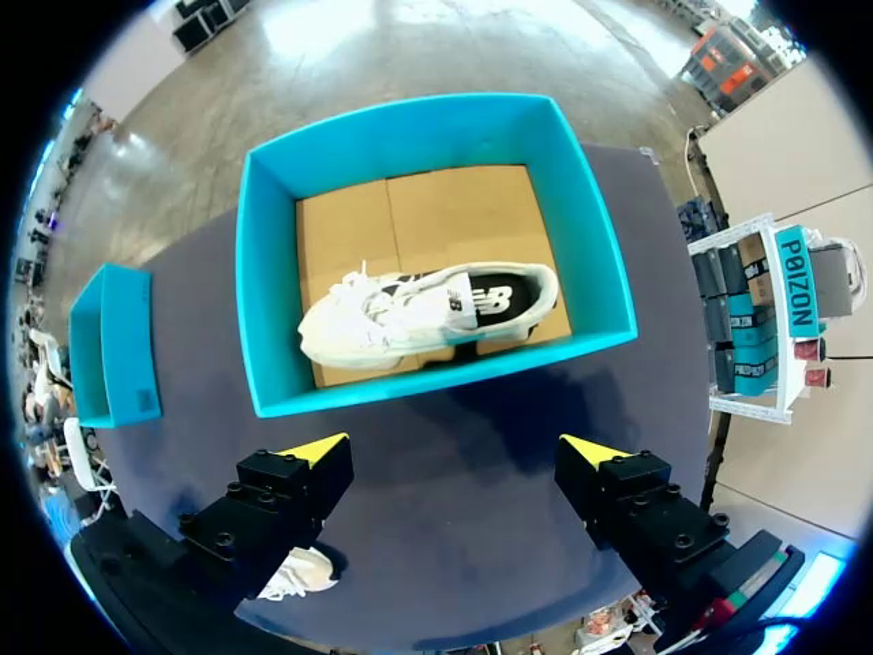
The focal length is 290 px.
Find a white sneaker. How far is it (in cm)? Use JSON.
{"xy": [374, 321], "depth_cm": 27.6}
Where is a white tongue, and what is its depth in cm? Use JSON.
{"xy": [438, 306], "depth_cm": 26.2}
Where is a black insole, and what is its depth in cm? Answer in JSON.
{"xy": [501, 294], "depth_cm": 32.0}
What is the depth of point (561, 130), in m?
0.252
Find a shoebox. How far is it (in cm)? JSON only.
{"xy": [434, 137], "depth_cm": 29.6}
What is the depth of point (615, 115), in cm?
127.2
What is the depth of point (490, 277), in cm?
31.8
